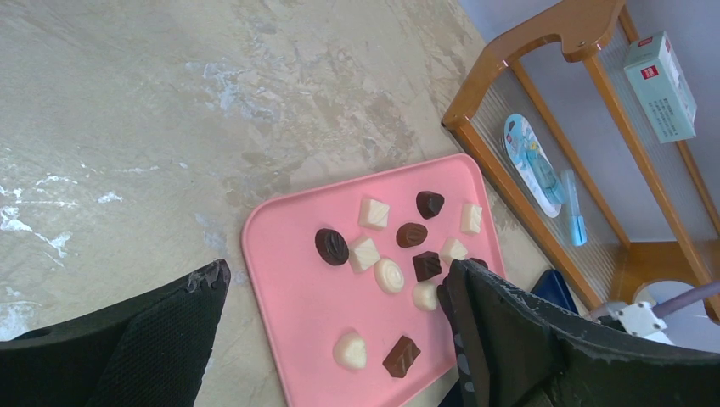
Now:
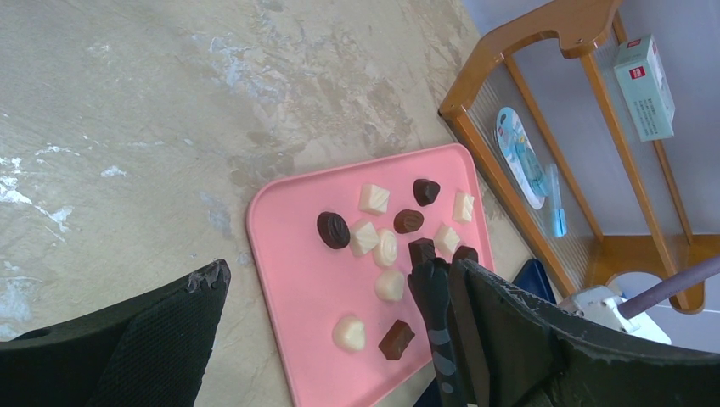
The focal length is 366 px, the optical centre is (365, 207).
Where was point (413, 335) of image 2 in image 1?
[418, 352]
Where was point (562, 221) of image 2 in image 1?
[581, 229]
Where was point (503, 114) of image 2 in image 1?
[511, 121]
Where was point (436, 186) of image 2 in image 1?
[440, 198]
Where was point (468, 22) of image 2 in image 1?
[472, 30]
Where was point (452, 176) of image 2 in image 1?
[458, 187]
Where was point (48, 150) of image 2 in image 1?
[48, 180]
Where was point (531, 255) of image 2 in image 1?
[550, 265]
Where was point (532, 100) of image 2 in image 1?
[544, 105]
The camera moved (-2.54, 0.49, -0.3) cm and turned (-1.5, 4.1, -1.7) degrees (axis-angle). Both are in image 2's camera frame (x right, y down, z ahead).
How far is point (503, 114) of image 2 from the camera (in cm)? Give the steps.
Match in image 1: (511, 121)
Lens distortion: small
Corrected for the turn = (511, 121) rotated by (1.5, -4.1, 1.7) degrees = (485, 117)
Shift in x = 485 - 503 = -18 px
Pixels from centre = 485 - 365 = 120 px
Depth = (focal length * move right - pixels from centre * move ahead) / shift = (366 * (-2.54) - 120 * (-0.3)) / (-18) = (-929.64 - (-36)) / (-18) = -893.64 / (-18) = 49.6 cm
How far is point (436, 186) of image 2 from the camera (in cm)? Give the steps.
Match in image 1: (440, 198)
Lens distortion: small
Corrected for the turn = (440, 198) rotated by (1.5, -4.1, 1.7) degrees = (413, 190)
Shift in x = 413 - 436 = -23 px
Pixels from centre = 413 - 365 = 48 px
Depth = (focal length * move right - pixels from centre * move ahead) / shift = (366 * (-2.54) - 48 * (-0.3)) / (-23) = (-929.64 - (-14.4)) / (-23) = -915.24 / (-23) = 39.8 cm
